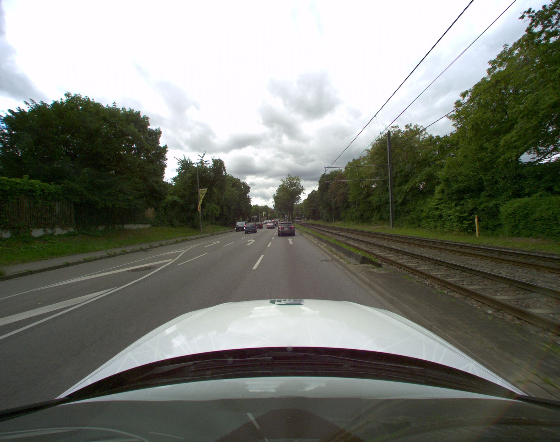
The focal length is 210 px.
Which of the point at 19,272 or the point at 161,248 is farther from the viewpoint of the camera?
the point at 161,248

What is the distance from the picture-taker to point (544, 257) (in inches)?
285

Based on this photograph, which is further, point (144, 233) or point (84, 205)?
point (144, 233)

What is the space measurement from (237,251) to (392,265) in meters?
7.24

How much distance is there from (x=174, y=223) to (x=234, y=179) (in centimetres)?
3261

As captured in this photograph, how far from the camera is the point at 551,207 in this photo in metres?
9.41

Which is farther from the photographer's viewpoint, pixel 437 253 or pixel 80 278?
pixel 437 253

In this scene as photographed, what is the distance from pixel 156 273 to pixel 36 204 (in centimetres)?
1282

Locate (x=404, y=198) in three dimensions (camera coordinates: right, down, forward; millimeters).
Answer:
(13332, -2314, 23233)

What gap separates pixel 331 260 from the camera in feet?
26.9

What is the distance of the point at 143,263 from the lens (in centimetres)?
847

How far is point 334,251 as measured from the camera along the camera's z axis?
919cm

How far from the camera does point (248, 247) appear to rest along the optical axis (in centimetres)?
1278

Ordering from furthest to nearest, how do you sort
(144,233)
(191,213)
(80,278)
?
(191,213)
(144,233)
(80,278)

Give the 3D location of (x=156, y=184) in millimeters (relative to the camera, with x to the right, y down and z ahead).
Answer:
(-12476, -3398, 20536)

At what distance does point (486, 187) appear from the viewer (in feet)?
44.4

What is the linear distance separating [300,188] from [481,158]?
2093 inches

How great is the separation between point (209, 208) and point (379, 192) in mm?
32291

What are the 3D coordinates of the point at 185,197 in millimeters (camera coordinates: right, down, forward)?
(-15804, -3485, 33499)

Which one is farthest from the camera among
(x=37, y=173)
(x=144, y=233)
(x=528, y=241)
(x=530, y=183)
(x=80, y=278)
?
(x=144, y=233)

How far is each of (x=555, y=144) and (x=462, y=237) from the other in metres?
8.64

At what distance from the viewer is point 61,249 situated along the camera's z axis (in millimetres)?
12102

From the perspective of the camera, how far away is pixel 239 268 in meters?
6.92
